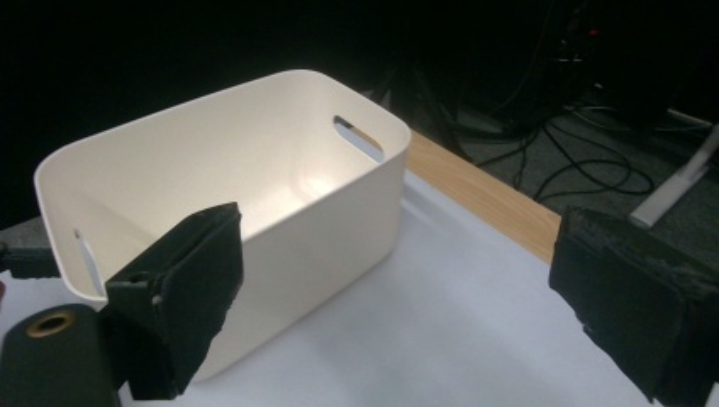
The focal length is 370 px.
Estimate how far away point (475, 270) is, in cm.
38.1
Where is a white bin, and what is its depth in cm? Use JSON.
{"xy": [248, 146], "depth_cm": 40.4}
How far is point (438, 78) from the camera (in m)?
1.475
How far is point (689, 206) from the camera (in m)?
1.301
